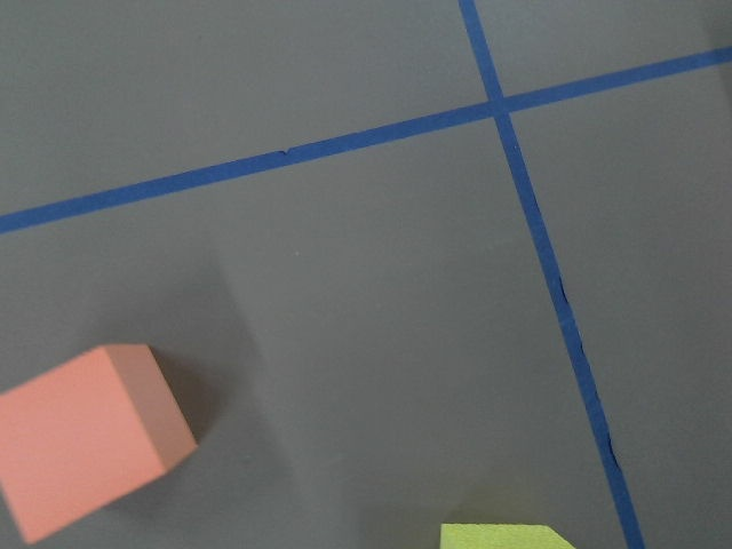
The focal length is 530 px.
- Depth reading at point (251,205)?
A) 52.6 cm B) 13.7 cm C) 26.8 cm
- C
- I want to know how far point (458,188) is from the camera.
A) 27.6 cm B) 13.7 cm
- A
- Given 10 cm, is point (116,34) nearer the camera than that?
A) Yes B) No
- B
- Please tell me the depth of point (538,224) as seen from the camera.
A) 27.7 cm B) 52.9 cm C) 14.5 cm
- A
- Checking: how far is point (694,358) from my camera right now?
A) 27.3 cm B) 41.6 cm
- A
- i need the depth for point (7,82)
A) 26.7 cm B) 105.7 cm C) 53.2 cm D) 13.5 cm
- A
- Estimate the distance that separates point (694,358) and point (251,205).
A) 89.6 cm B) 57.8 cm C) 24.1 cm D) 37.3 cm
- C
